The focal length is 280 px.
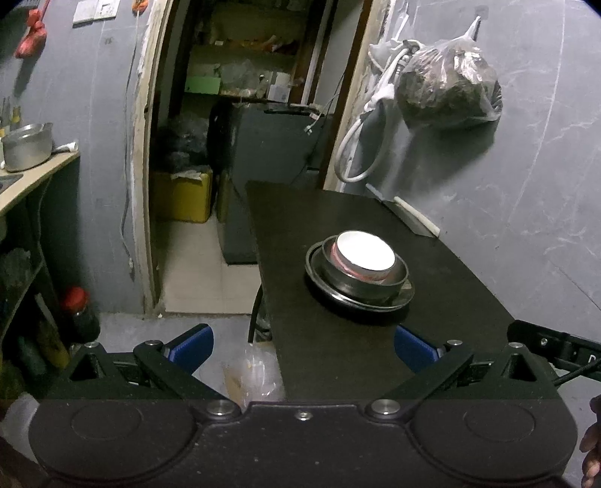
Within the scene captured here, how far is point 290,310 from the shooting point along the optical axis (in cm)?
35.1

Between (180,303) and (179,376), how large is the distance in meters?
1.341

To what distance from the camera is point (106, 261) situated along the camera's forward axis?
0.948 meters

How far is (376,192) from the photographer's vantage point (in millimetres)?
823

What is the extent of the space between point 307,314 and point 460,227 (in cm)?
49.4

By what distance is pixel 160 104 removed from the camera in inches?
63.43

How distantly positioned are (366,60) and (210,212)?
1.566m

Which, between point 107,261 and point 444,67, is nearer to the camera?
point 444,67

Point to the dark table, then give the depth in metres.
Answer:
(338, 357), 0.304 metres

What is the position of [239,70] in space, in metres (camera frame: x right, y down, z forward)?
(-0.475, -1.375, 1.705)

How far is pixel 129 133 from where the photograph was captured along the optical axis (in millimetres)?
723

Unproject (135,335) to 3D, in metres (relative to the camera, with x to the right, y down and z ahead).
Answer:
(-0.743, 0.353, 1.039)

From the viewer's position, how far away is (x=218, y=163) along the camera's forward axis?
1694mm

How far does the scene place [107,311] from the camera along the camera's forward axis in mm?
1083

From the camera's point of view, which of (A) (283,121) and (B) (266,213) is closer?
(B) (266,213)

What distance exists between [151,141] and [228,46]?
1.330 metres

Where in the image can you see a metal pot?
[28, 146]

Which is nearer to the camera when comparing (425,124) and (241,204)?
(425,124)

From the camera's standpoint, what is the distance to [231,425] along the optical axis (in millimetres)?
50
